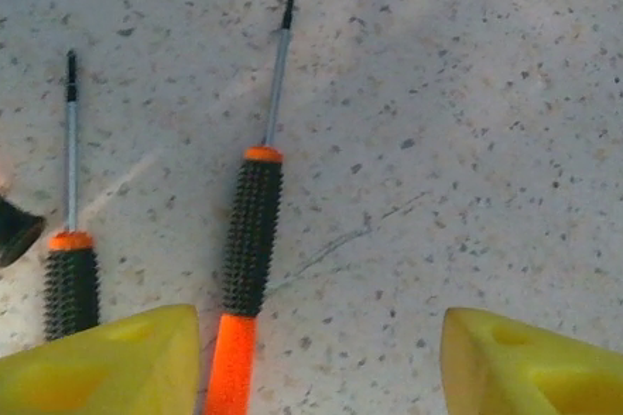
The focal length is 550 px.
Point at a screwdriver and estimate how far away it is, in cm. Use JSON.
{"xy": [253, 213], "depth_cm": 14.9}
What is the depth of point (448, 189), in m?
0.175
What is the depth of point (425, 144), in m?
0.175
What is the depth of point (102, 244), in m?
0.152
